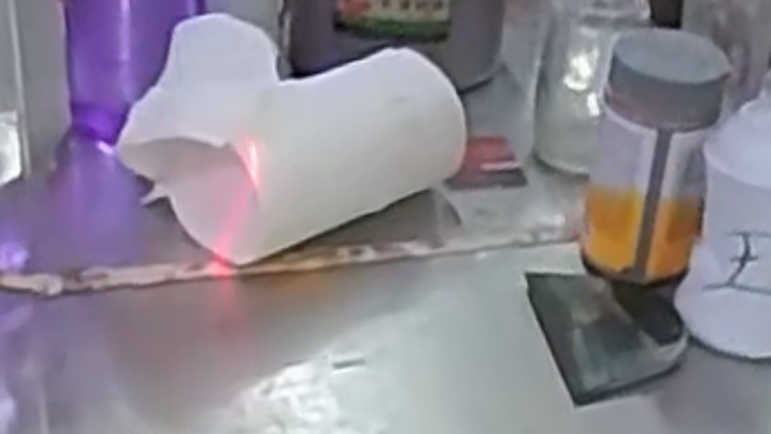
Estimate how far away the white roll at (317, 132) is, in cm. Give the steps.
Opposite edges: (118, 139), (468, 139)
True span ≈ 16.5 cm
Span in the image = 468 - 118 = 350 px
Focal length ≈ 1410 px
Distance from the camera = focal length × true span / span in the image = 1410 × 16.5 / 350 = 66.5 cm
